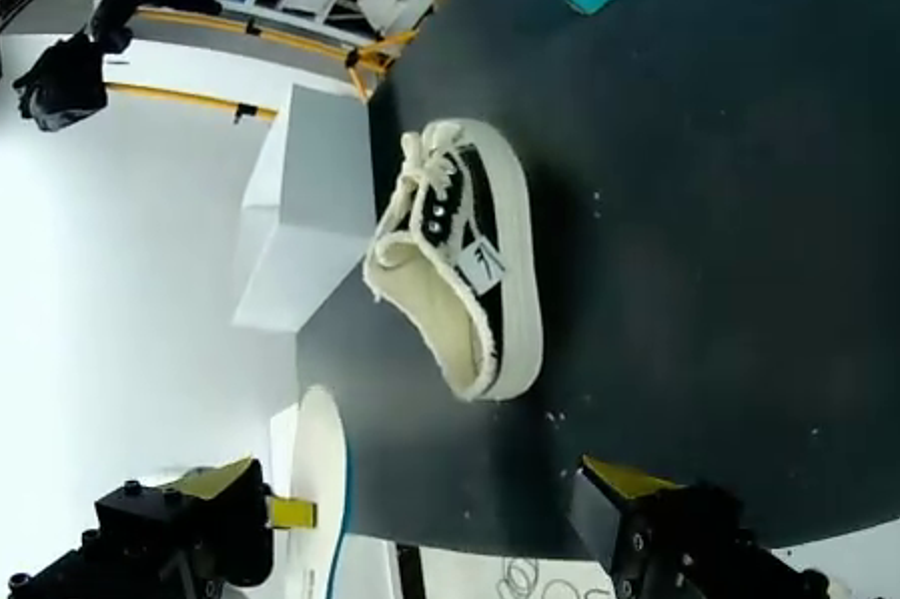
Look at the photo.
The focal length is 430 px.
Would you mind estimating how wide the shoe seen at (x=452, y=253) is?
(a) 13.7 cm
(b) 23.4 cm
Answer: (a)
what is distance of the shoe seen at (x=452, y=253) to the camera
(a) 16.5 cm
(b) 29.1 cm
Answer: (b)
